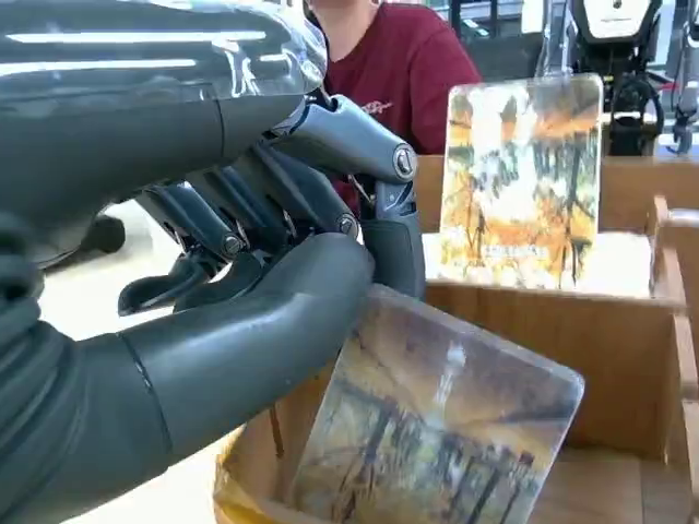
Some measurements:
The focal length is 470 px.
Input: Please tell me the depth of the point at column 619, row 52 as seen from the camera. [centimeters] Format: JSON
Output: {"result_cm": 162.2}
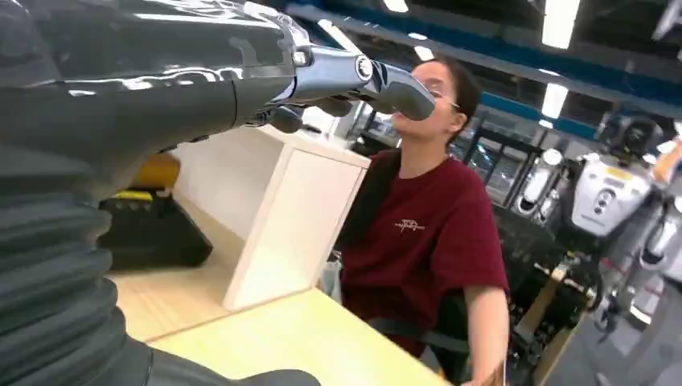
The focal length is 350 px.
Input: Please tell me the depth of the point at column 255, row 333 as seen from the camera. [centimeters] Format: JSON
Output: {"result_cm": 42.1}
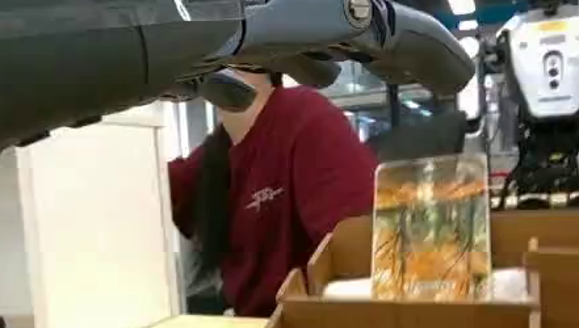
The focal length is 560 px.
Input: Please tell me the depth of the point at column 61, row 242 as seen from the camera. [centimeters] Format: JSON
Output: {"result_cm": 53.2}
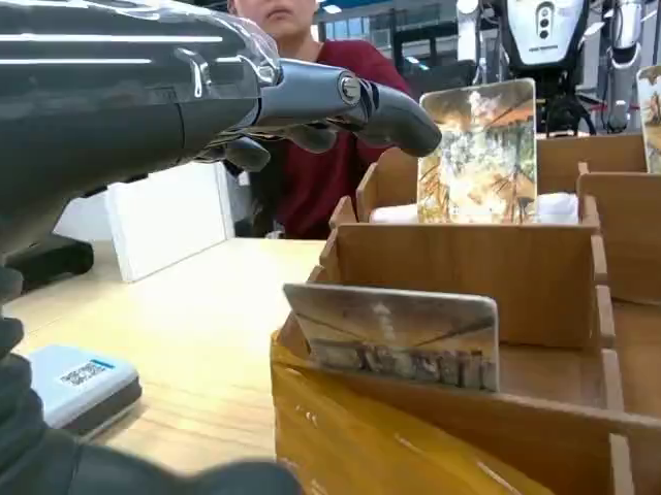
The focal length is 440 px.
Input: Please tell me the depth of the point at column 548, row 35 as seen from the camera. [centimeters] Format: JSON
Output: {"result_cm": 163.5}
